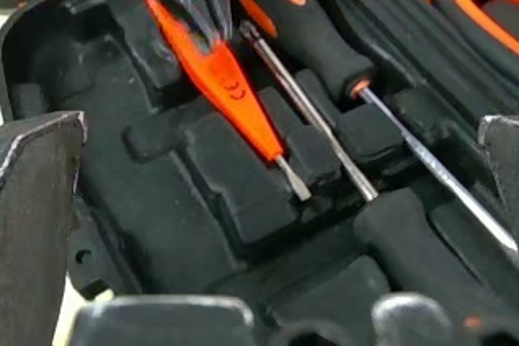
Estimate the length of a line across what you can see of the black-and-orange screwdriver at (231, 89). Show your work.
Physical span ≈ 1.4 cm
Edge pixels: (213, 102), (246, 80)
Span in pixels = √((246 − 213)² + (102 − 80)²) = 40 px
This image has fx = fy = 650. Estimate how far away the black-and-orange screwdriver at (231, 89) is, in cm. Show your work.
Distance from the camera = focal length × physical span / span in pixels = 650 × 1.4 / 40 = 22.7 cm
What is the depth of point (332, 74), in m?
0.23
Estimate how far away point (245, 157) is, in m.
0.21
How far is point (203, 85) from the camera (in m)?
0.24
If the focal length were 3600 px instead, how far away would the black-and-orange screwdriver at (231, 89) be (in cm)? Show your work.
Distance from the camera = focal length × physical span / span in pixels = 3600 × 1.4 / 40 = 126.0 cm
